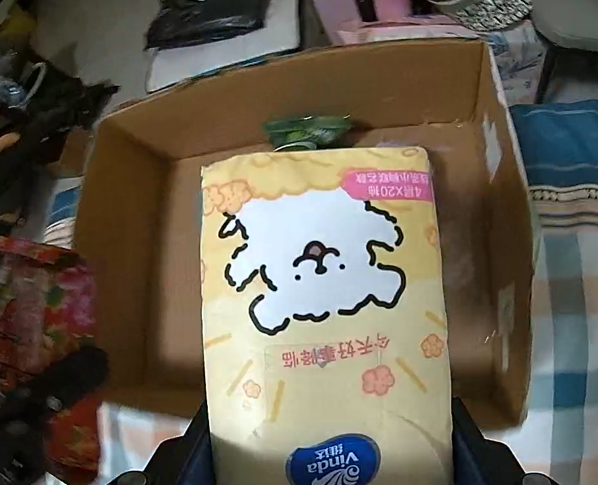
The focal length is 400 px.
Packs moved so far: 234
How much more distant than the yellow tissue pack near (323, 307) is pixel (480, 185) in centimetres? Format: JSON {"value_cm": 21.2}
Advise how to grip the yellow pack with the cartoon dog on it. Gently by its sides, without crushing it.
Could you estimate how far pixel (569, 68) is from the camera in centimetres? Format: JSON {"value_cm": 97.9}
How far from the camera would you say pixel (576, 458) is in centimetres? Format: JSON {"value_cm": 21.6}
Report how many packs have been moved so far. 234 packs.
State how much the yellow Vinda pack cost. The photo doesn't show its price, so I can't tell.
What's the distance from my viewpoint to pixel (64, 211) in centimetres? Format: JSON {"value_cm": 47.3}
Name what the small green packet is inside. An open cardboard box.
